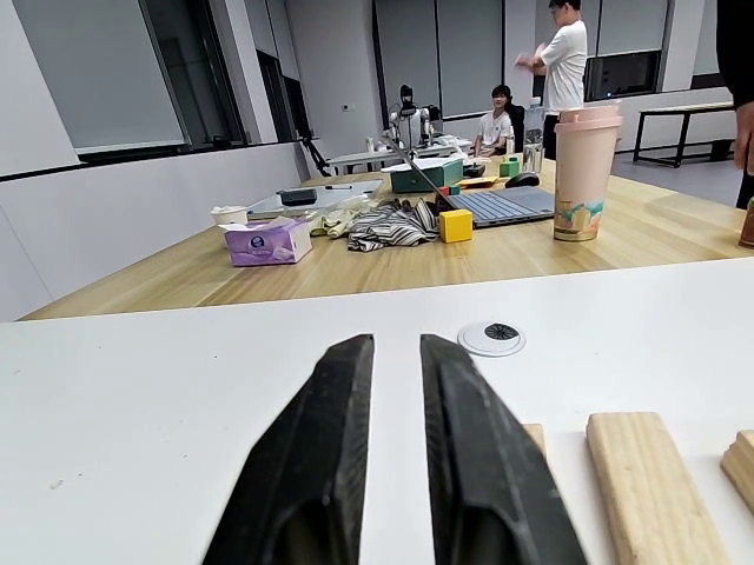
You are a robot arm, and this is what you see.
- Quick question, how long is the cup near (x=587, y=130)?
- 17.1 cm
